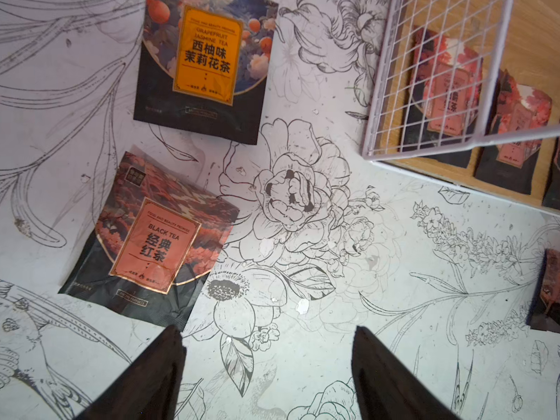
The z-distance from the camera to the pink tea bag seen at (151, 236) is 14.4 cm.
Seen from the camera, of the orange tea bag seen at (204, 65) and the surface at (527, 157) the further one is the surface at (527, 157).
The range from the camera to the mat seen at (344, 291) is 20.4 cm.
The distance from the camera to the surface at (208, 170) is 15.8 cm.
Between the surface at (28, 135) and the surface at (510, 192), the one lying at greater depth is the surface at (510, 192).
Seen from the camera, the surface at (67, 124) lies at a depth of 12.9 cm.
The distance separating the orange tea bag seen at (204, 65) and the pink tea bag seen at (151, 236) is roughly 10.6 cm.
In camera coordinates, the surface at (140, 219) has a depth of 14.2 cm.
